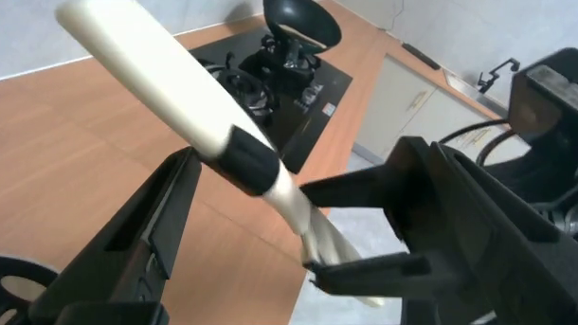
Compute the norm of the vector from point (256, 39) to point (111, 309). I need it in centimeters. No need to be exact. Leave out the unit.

113

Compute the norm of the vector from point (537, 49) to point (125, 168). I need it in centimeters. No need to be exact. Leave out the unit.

276

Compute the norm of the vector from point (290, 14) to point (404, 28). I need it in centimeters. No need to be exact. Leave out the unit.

158

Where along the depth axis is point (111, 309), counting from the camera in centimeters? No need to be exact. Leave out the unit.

6

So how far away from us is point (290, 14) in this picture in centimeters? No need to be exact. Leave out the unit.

119

